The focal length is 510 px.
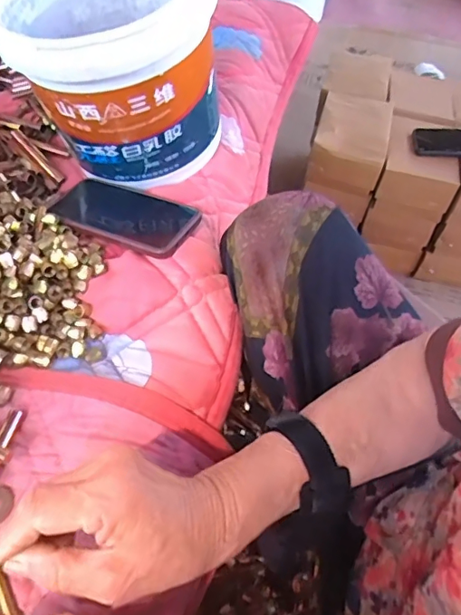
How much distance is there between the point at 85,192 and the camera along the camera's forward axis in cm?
60.6

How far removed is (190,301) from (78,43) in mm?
241

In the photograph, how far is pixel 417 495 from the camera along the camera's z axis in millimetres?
414

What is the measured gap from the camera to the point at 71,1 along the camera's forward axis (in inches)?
21.83

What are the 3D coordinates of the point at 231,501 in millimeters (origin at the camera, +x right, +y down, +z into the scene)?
(0, 112, 312)

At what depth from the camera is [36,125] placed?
61.3cm

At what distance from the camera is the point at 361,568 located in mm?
421

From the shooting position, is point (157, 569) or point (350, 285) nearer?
point (157, 569)

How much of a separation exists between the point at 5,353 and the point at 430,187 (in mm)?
817

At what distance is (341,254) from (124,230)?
27.8 cm

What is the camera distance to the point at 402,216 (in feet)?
3.434

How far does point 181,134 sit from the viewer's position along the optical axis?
0.523m

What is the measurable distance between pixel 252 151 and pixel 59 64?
33.4cm

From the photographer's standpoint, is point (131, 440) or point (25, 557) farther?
point (131, 440)

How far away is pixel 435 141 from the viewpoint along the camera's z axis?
3.385ft

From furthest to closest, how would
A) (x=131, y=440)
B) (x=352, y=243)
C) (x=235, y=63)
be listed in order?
(x=235, y=63) > (x=352, y=243) > (x=131, y=440)

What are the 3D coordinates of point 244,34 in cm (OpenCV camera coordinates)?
(2.4, -44.4, 79.3)

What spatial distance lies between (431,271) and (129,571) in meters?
1.031

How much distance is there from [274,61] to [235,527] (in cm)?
74.4

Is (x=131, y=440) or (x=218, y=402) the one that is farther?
(x=218, y=402)

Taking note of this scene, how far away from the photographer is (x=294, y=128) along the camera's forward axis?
148.3 cm

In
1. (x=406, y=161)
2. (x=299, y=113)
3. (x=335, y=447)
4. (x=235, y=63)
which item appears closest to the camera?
(x=335, y=447)

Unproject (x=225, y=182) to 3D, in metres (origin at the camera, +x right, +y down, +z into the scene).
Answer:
(-0.007, -0.150, 0.602)
